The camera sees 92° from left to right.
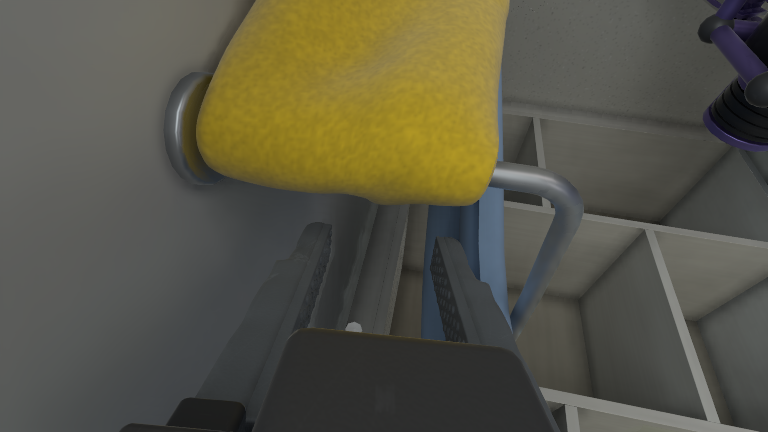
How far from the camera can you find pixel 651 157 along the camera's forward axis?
40.78 inches

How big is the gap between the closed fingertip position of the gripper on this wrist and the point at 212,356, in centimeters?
10.5

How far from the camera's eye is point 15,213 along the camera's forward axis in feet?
0.280

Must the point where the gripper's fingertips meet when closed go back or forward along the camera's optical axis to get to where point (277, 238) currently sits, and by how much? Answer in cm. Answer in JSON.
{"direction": "forward", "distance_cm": 8.1}

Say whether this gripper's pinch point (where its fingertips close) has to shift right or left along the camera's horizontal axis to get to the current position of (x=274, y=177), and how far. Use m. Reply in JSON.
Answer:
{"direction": "left", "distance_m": 0.039}

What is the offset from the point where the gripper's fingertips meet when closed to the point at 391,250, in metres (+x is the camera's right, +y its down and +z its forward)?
(0.015, 0.053, 0.549)

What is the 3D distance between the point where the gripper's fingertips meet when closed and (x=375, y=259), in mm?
542

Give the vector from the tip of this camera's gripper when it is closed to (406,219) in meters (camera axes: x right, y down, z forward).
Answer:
(0.049, -0.006, 0.633)

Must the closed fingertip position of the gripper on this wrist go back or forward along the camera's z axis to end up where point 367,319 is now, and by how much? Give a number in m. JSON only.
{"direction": "forward", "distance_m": 0.460}

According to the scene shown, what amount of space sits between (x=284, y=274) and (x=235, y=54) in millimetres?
83

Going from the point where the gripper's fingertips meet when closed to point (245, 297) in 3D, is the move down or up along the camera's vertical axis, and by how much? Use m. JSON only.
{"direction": "down", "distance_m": 0.033}

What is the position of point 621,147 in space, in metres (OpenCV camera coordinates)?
(0.660, -0.190, 1.030)

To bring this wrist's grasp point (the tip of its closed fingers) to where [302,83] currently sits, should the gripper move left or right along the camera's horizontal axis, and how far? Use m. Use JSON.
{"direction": "left", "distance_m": 0.029}

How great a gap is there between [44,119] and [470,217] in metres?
0.239

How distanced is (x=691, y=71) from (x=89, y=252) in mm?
1223

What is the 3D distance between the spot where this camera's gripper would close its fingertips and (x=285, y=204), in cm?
11.0

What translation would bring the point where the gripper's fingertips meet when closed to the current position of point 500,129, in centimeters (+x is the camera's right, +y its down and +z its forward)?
(9.7, -8.5, 13.6)

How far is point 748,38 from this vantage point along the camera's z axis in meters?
0.442

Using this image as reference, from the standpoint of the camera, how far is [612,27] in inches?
34.39

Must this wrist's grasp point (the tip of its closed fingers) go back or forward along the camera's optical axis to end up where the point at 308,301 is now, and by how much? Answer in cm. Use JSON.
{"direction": "back", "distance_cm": 5.5}
